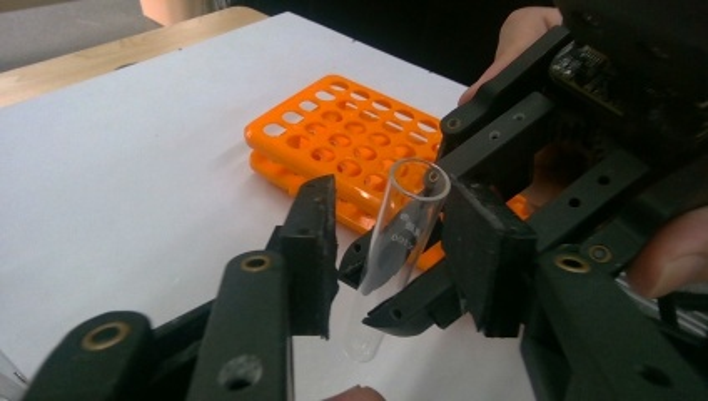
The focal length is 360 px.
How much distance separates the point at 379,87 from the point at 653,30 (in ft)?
1.21

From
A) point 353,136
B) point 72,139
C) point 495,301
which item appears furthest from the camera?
point 72,139

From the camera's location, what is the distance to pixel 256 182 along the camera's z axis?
0.986 ft

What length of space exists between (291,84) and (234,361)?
0.40m

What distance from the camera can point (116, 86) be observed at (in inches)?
14.39

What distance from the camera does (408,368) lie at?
21.3 centimetres

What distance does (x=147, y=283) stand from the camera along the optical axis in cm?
22.8

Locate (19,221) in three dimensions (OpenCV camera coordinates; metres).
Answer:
(-0.228, 0.014, 0.245)

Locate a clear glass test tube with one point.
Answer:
[399, 229]

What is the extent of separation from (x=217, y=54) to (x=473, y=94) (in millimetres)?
389

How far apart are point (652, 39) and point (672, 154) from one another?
0.04 m

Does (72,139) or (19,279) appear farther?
(72,139)

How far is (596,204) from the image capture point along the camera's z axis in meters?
0.10

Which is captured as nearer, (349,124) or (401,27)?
(349,124)

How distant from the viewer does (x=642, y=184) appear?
0.10 metres

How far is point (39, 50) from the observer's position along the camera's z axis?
1.59m

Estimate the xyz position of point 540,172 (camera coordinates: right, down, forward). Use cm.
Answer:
(7.9, -1.2, 15.3)

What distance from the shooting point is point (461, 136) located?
12.8 centimetres
